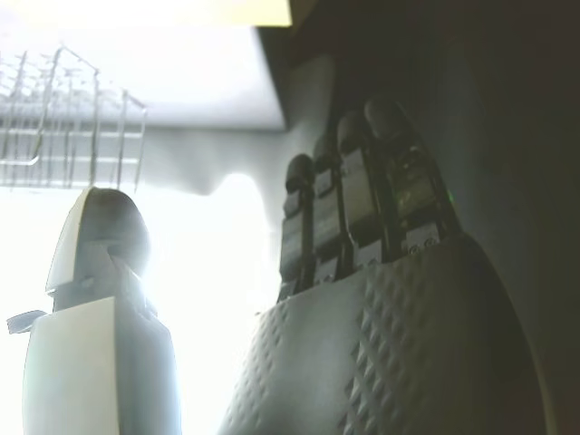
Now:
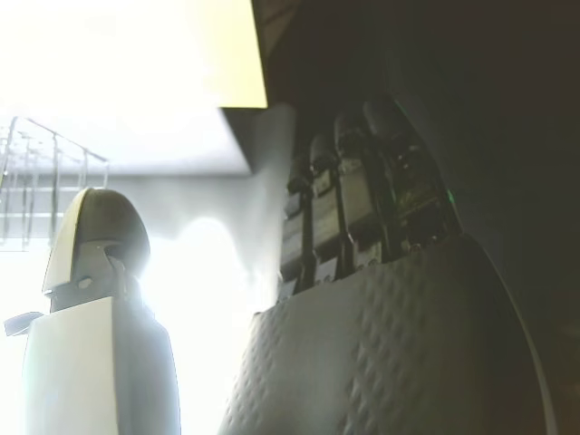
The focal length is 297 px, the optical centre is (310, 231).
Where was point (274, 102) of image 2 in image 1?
[314, 56]
